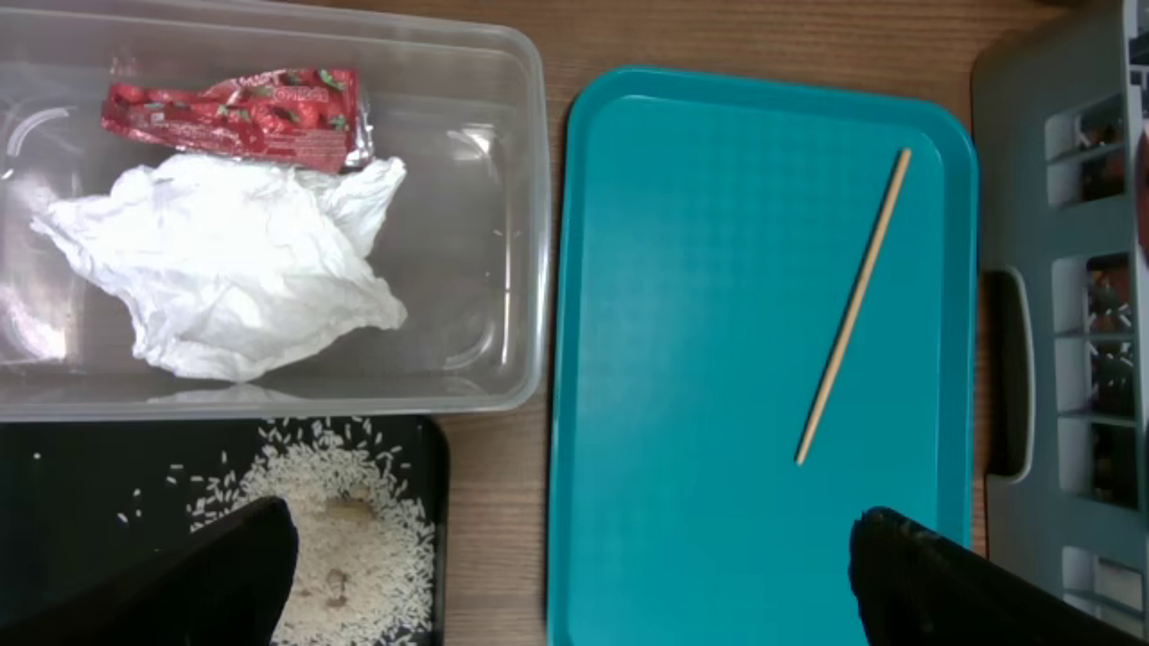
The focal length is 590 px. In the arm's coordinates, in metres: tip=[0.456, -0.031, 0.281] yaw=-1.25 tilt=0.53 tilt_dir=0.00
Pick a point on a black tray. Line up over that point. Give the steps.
Black tray: at (69, 544)
Going straight down, the gripper lands at: (498, 408)
Error right in the image ≈ -0.240 m
Error up in the image ≈ -0.085 m
Image right, in the arm's axes = (cos(yaw), sin(yaw)) = (cos(-1.25), sin(-1.25)) = (0.315, -0.949)
Image up, in the arm's axes = (-sin(yaw), cos(yaw)) = (0.949, 0.315)
Move = error right × image right + error up × image up = -0.240 × (0.315, -0.949) + (-0.085) × (0.949, 0.315) = (-0.156, 0.201) m
Target = tip + move = (0.456, -0.031) + (-0.156, 0.201) = (0.300, 0.170) m
Distance to move = √((-0.156)² + 0.201²) = 0.254 m
Lined up to begin with (within 0.02 m)? 0.254 ≥ 0.02, so no
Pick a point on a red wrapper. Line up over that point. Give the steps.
Red wrapper: at (280, 115)
Going straight down, the gripper lands at: (498, 408)
Error right in the image ≈ -0.119 m
Error up in the image ≈ 0.158 m
Image right, in the arm's axes = (cos(yaw), sin(yaw)) = (cos(-1.25), sin(-1.25)) = (0.315, -0.949)
Image up, in the arm's axes = (-sin(yaw), cos(yaw)) = (0.949, 0.315)
Move = error right × image right + error up × image up = -0.119 × (0.315, -0.949) + 0.158 × (0.949, 0.315) = (0.112, 0.163) m
Target = tip + move = (0.456, -0.031) + (0.112, 0.163) = (0.568, 0.132) m
Distance to move = √(0.112² + 0.163²) = 0.198 m
Lined up to begin with (within 0.02 m)? 0.198 ≥ 0.02, so no
